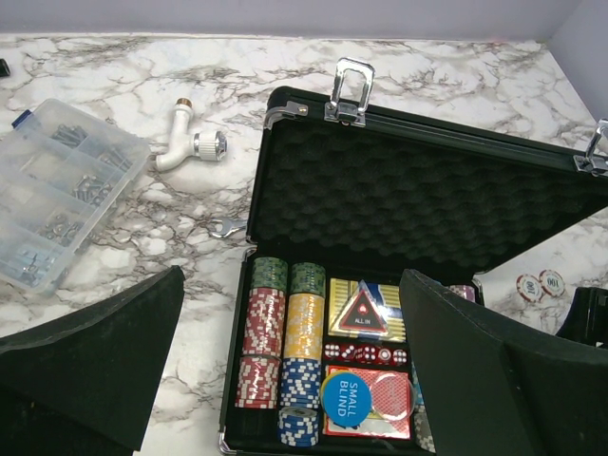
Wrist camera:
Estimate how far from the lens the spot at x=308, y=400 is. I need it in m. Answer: 0.355 m
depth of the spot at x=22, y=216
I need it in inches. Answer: 15.4 in
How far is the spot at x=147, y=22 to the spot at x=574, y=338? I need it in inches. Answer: 26.8 in
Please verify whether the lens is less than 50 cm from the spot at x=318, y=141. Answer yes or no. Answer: yes
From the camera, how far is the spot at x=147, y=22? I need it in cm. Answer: 55.6 cm
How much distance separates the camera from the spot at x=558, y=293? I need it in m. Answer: 0.525 m
